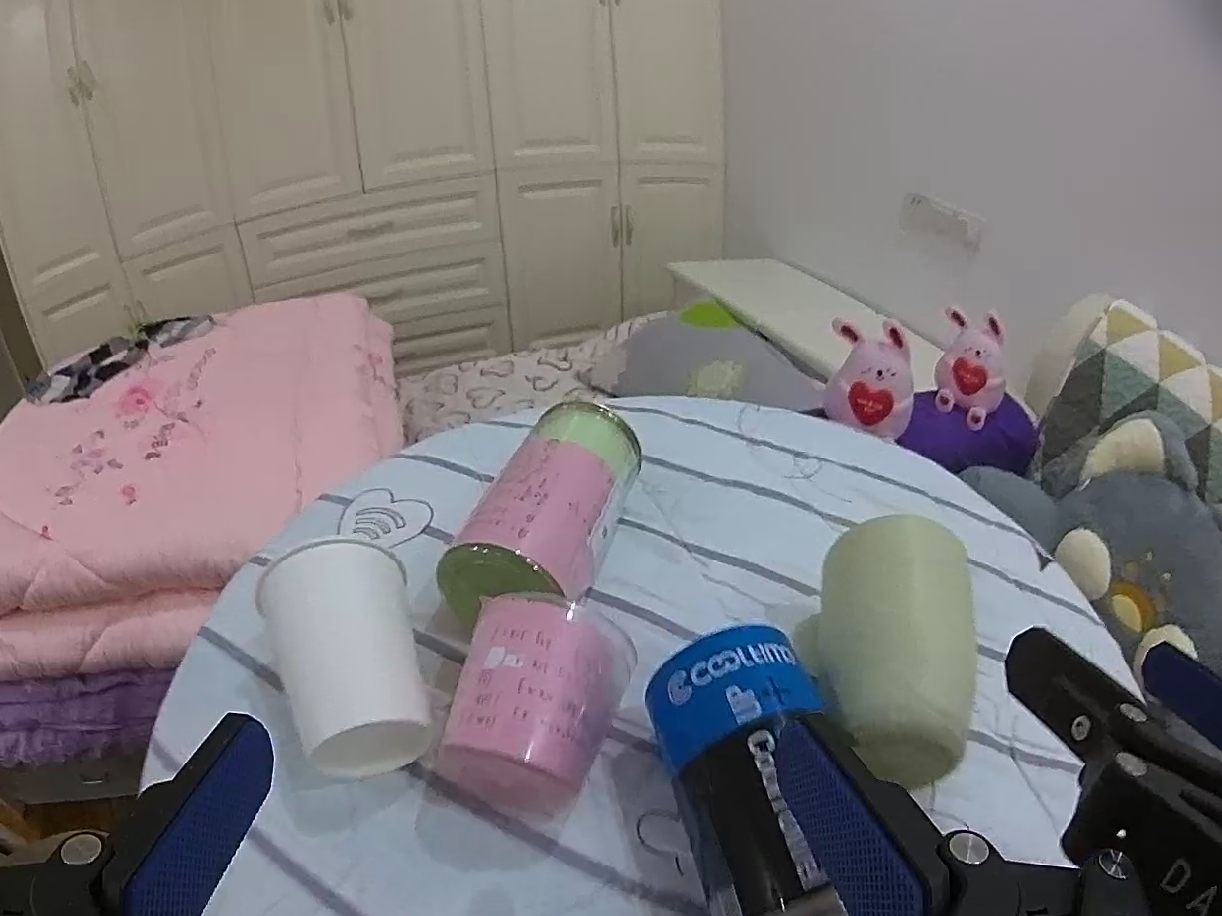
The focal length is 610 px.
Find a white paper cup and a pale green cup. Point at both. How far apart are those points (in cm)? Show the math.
White paper cup: pixel (347, 664), depth ≈ 22.3 cm
Pale green cup: pixel (896, 645), depth ≈ 20.0 cm
Gap in the image plane ≈ 21.0 cm
Depth gap = 22.3 − 20.0 = 2.3 cm
Total distance = √(gap in the image plane² + depth gap²) = √(21.0² + 2.3²) = 21.1 cm
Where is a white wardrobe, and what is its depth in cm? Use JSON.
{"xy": [337, 120], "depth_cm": 135.5}
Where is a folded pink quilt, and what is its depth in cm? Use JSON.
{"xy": [139, 526], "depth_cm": 66.1}
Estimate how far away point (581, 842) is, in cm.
21.5
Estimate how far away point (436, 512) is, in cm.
37.2
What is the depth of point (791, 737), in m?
0.10
